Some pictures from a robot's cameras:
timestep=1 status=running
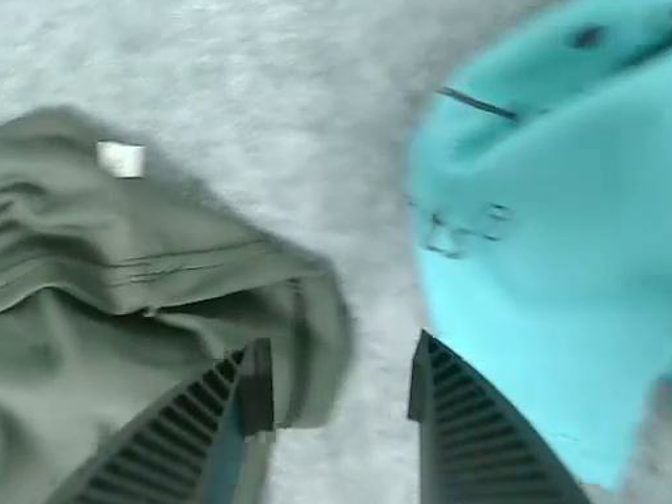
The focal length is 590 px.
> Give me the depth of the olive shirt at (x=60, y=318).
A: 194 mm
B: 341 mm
A
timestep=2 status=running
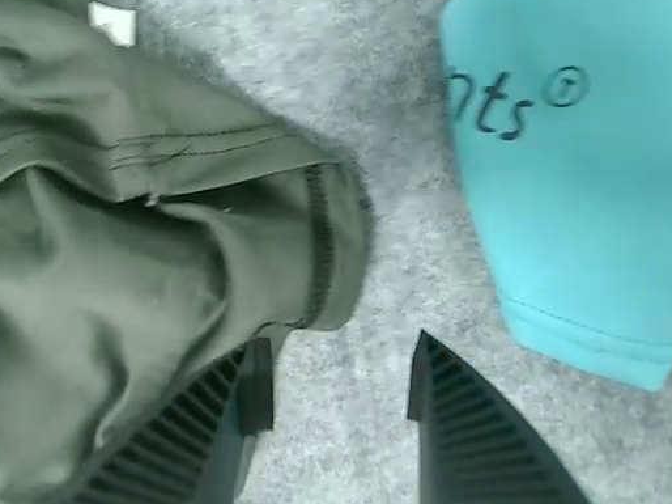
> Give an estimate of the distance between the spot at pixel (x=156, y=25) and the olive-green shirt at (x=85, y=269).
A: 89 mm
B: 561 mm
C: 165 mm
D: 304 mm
A
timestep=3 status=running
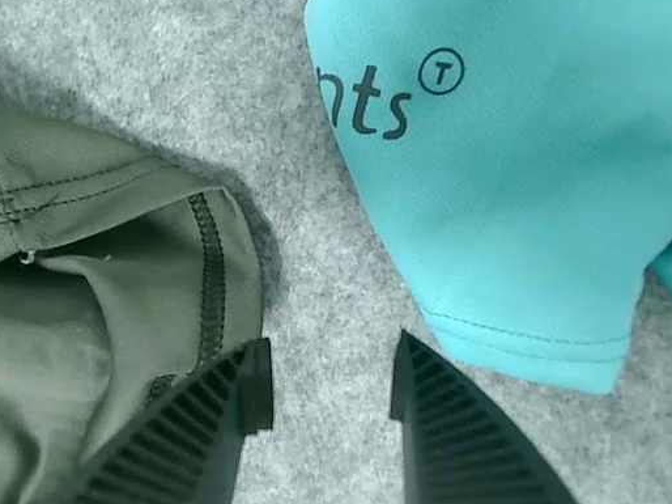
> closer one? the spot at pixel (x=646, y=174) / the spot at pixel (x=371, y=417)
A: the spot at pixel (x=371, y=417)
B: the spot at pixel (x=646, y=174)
B
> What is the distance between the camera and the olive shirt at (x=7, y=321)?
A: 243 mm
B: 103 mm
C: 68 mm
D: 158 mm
D
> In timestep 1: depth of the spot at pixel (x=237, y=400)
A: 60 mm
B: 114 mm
B
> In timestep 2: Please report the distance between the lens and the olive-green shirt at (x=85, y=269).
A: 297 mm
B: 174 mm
B
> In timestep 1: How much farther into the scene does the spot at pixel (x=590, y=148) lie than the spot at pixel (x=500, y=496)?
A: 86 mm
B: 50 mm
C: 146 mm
A
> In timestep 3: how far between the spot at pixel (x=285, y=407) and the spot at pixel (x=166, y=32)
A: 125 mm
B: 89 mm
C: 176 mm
A
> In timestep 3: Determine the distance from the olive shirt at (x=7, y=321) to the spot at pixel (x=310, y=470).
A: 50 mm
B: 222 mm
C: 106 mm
C
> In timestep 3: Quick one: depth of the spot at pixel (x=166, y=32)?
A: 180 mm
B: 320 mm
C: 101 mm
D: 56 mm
A
